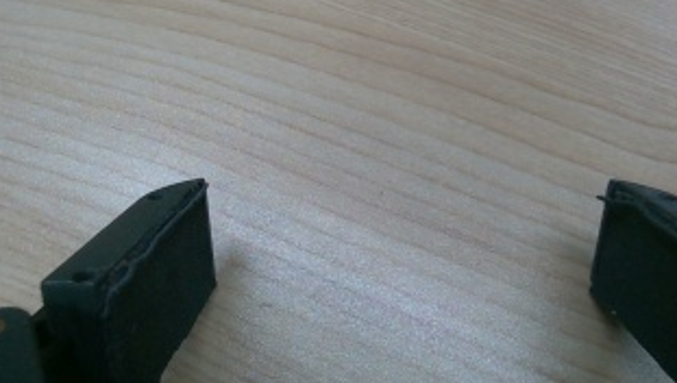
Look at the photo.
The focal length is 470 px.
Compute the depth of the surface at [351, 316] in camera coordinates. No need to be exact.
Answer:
That's 11 centimeters.
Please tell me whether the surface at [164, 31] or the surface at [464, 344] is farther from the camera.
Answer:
The surface at [164, 31] is the more distant one.
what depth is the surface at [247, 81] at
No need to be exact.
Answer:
That's 13 centimeters.
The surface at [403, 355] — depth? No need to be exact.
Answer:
It's 10 centimeters away.
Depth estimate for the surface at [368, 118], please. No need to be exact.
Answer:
I'd estimate 13 centimeters.
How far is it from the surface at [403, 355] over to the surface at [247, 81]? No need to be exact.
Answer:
Approximately 8 centimeters.
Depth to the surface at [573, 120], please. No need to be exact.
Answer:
Approximately 12 centimeters.
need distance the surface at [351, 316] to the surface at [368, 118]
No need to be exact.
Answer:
Estimated: 5 centimeters.
